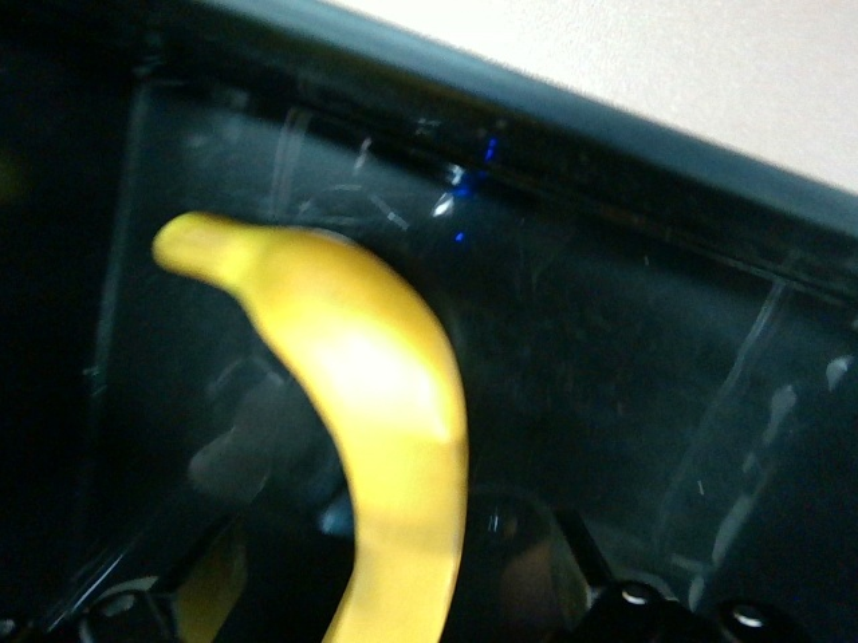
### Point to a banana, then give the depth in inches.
(377,362), 5.2 in

